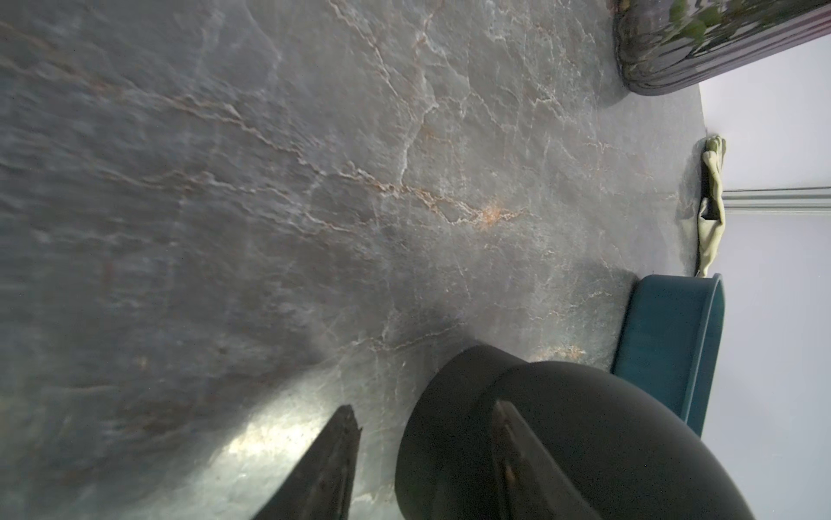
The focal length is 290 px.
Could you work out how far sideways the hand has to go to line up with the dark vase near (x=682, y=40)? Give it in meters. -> Right by 0.194 m.
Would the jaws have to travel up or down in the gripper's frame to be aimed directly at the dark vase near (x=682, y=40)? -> Up.
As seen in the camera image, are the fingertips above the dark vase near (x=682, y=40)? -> No.
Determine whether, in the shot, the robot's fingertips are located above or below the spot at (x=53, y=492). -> Above.
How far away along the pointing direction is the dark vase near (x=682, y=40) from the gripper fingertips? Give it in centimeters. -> 19.6 cm.
